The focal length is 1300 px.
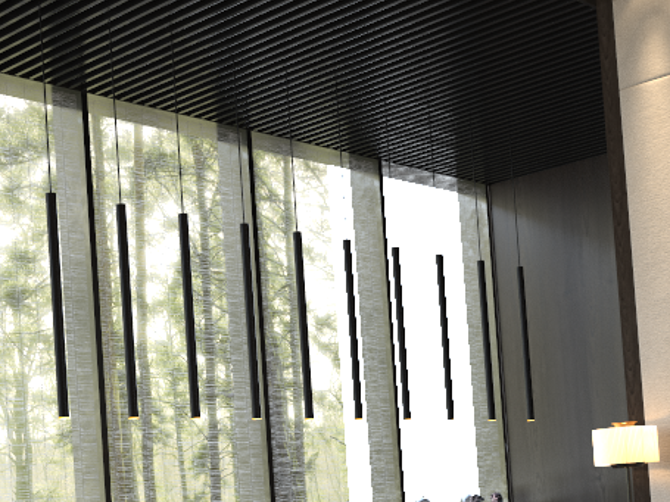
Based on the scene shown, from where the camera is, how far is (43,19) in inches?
322

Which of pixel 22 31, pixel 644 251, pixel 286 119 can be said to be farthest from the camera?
pixel 286 119

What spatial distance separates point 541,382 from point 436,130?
266cm

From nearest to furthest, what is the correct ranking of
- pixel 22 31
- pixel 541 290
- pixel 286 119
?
pixel 22 31 → pixel 286 119 → pixel 541 290

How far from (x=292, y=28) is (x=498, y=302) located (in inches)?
185

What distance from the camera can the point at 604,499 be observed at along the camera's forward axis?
11.2 m

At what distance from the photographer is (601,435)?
7.34 meters

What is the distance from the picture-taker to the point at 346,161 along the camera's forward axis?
37.4 ft

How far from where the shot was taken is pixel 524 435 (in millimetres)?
11917

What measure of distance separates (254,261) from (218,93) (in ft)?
4.41

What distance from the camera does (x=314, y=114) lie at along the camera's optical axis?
1007 cm

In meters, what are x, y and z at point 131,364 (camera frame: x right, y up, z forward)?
(-1.18, -0.67, 7.69)

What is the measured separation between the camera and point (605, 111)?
808 centimetres

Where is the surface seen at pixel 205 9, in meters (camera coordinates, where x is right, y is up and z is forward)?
(-0.75, 1.40, 8.10)

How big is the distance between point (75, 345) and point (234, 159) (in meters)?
2.06

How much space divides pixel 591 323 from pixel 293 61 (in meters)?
4.10

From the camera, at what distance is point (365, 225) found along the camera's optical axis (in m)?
11.5

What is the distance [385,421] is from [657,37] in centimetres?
436

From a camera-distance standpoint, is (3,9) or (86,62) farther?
(86,62)

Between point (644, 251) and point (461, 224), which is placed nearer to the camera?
point (644, 251)

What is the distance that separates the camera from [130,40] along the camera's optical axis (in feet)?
27.6

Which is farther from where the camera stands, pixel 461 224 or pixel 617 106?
pixel 461 224

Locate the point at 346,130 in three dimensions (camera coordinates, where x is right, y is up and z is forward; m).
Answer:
(0.10, 0.93, 10.54)
